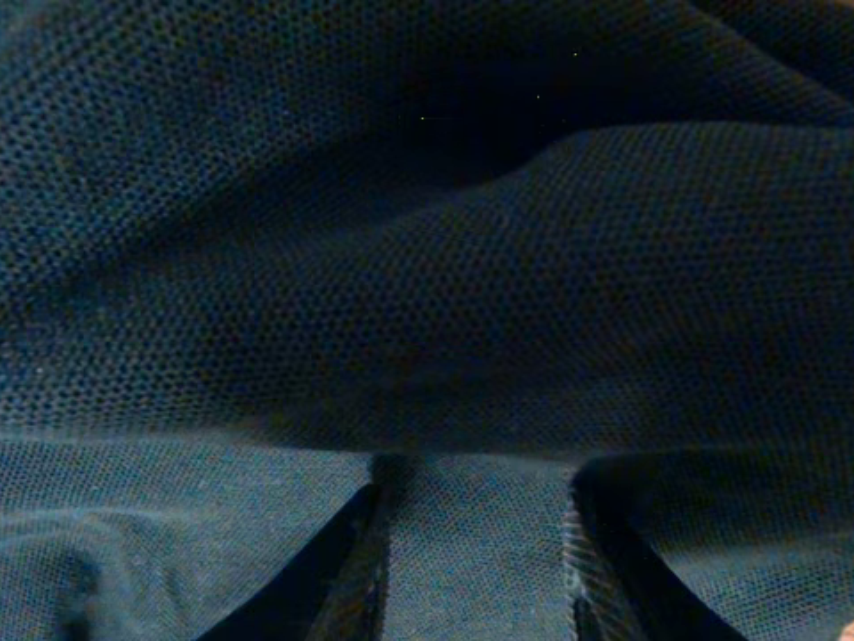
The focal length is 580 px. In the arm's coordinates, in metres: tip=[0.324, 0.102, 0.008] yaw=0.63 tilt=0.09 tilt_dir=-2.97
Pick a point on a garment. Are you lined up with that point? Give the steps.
Garment: at (404, 260)
Spot straight below the gripper: (479, 501)
Error right in the image ≈ -0.007 m
Error up in the image ≈ 0.048 m
Image right, in the arm's axes = (cos(yaw), sin(yaw)) = (cos(0.63), sin(0.63)) = (0.808, 0.589)
Image up, in the arm's axes = (-sin(yaw), cos(yaw)) = (-0.589, 0.808)
Move = error right · image right + error up · image up = -0.007 · (0.808, 0.589) + 0.048 · (-0.589, 0.808) = (-0.034, 0.035) m
Goal = tip + move = (0.324, 0.102) + (-0.034, 0.035) = (0.290, 0.137) m
Length of the move = √((-0.034)² + 0.035²) = 0.049 m
Lined up (within 0.02 m)? 0.049 ≥ 0.02, so no
